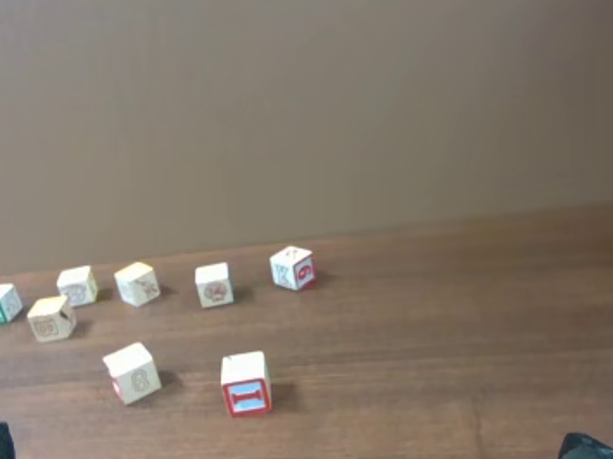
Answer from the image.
Between the spot at (19, 180) and the spot at (296, 433), the one lying at greater depth is the spot at (19, 180).
In camera coordinates, the spot at (237, 21) has a depth of 56 cm.
Seen from the camera, the spot at (233, 452) lies at a depth of 35 cm.
The spot at (118, 442) sits 37 cm from the camera.
The image puts the spot at (52, 159) at a depth of 61 cm.
The actual distance between the spot at (237, 21) and the spot at (118, 442) is close to 40 cm.
The range from the camera to the spot at (520, 421) is 34 cm.
